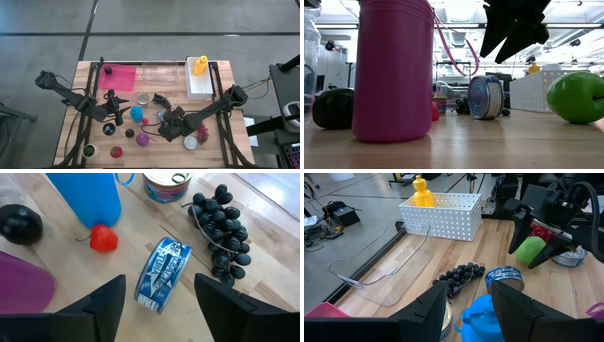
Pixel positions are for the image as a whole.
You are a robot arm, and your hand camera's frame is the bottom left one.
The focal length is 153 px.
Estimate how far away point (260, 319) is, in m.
0.052
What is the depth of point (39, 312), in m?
0.199
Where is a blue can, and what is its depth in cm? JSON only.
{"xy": [163, 275], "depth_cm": 13.9}
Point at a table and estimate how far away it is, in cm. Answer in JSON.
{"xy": [281, 295], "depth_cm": 21.1}
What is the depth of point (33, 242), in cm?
23.6
